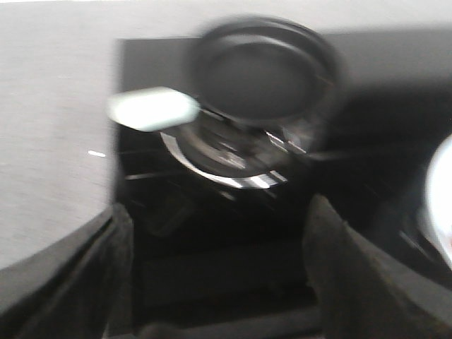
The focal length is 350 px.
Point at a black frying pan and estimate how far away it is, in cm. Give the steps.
Position in the image: (264, 72)
Opposite edges: (191, 72), (340, 72)
Span in the image = 340 - 191 = 149 px
Real span: about 14.8 cm
Distance from the camera = focal length * real span / span in the image = 350 * 14.8 / 149 = 34.8 cm
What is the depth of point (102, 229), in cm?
9.3
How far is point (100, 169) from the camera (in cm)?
36.8
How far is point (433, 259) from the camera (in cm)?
32.9
